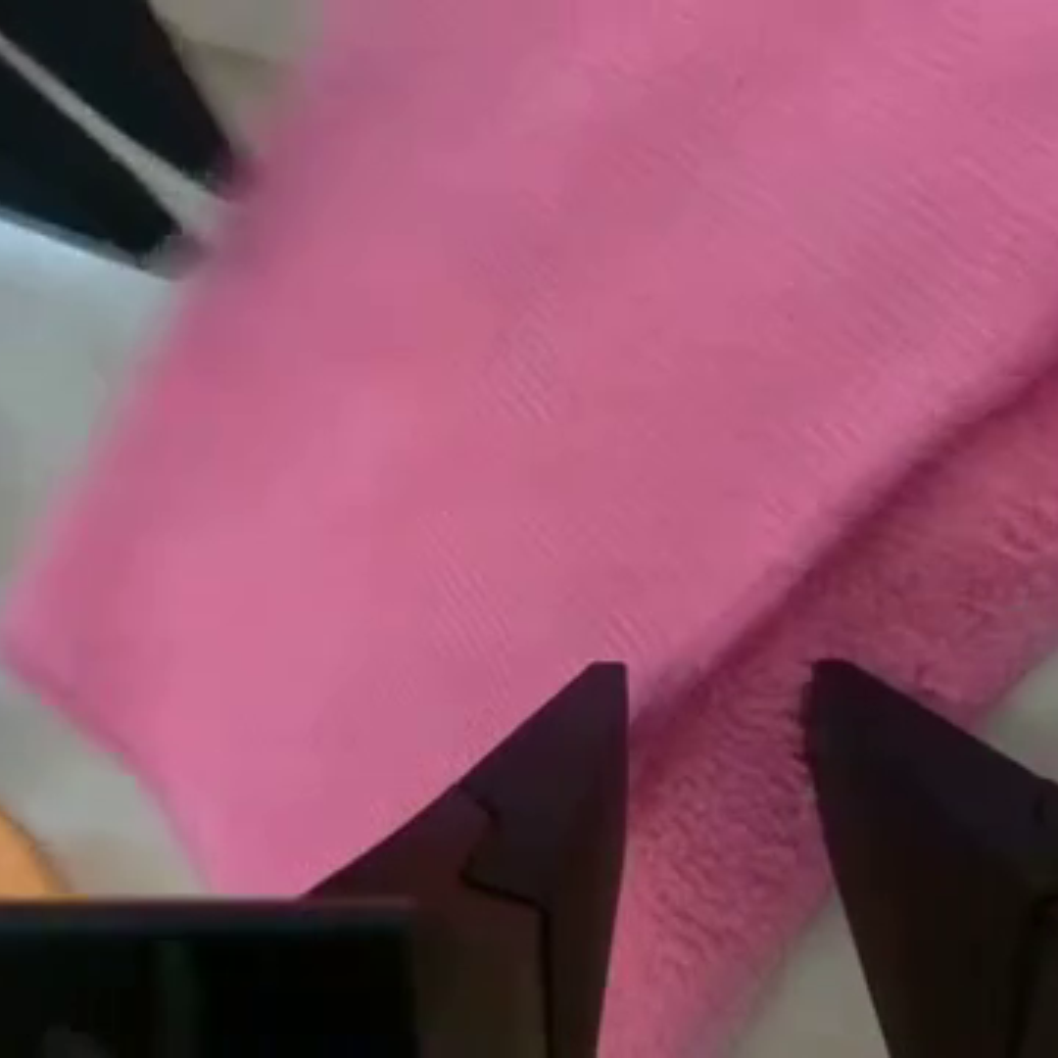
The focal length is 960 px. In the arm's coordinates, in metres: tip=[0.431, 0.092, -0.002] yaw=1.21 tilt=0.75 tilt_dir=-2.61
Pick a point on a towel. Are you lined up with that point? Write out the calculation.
Towel: at (747, 324)
Going straight down, the gripper lands at: (766, 694)
Gap right in the image: about -0.002 m
Gap up in the image: about 0.046 m
Image right, in the arm's axes = (cos(yaw), sin(yaw)) = (cos(1.21), sin(1.21)) = (0.353, 0.936)
Image up, in the arm's axes = (-sin(yaw), cos(yaw)) = (-0.936, 0.353)
Move = gap right * image right + gap up * image up = -0.002 * (0.353, 0.936) + 0.046 * (-0.936, 0.353) = (-0.044, 0.014) m
New position = tip + move = (0.431, 0.092) + (-0.044, 0.014) = (0.387, 0.106) m
Distance to move = sqrt((-0.044)^2 + 0.014^2) = 0.046 m
Lined up (within 0.02 m)? 0.046 >= 0.02, so no
